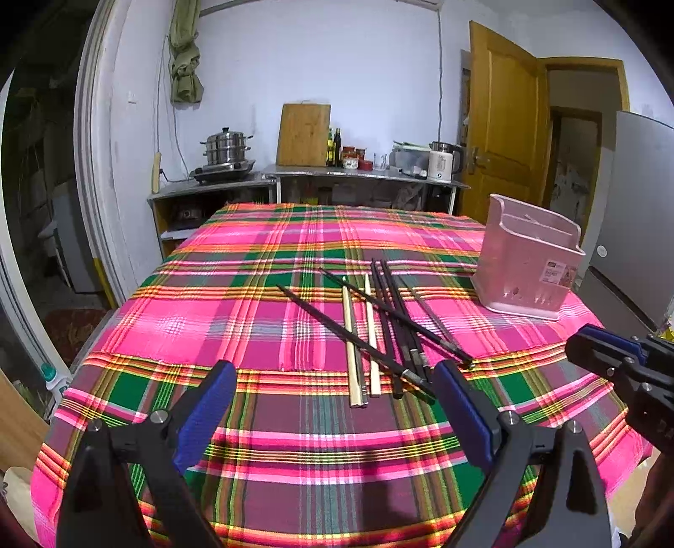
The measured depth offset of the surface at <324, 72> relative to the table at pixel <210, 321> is 3.2 ft.
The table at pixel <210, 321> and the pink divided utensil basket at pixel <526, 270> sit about 1.3 ft from each other.
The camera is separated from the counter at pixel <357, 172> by 4.3 ft.
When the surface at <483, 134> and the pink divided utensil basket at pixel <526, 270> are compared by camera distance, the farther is the surface at <483, 134>.
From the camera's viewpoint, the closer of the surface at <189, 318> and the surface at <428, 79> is the surface at <189, 318>.
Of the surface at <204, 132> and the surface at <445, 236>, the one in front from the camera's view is the surface at <445, 236>.
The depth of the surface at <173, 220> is 4.3 ft.
